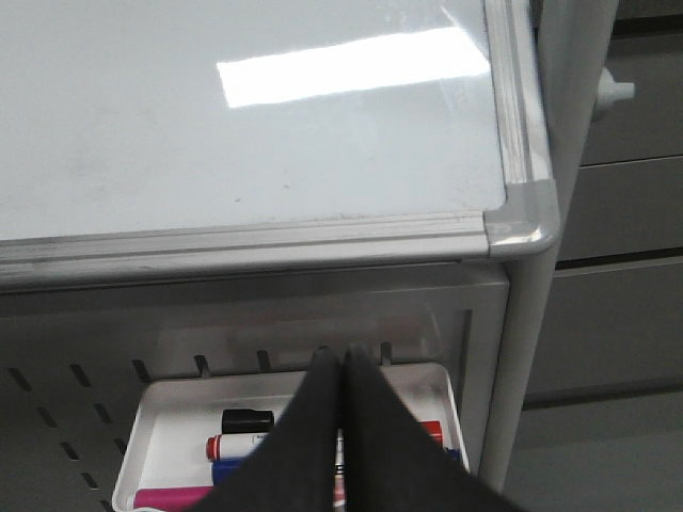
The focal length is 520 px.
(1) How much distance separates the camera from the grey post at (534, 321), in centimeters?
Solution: 30.8 centimeters
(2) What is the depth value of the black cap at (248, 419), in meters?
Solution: 0.336 meters
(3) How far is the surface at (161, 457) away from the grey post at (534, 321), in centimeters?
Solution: 24.0 centimeters
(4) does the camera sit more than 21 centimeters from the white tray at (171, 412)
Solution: yes
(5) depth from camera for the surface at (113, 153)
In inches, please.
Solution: 9.3 inches
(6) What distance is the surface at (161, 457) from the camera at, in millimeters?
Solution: 324 millimeters
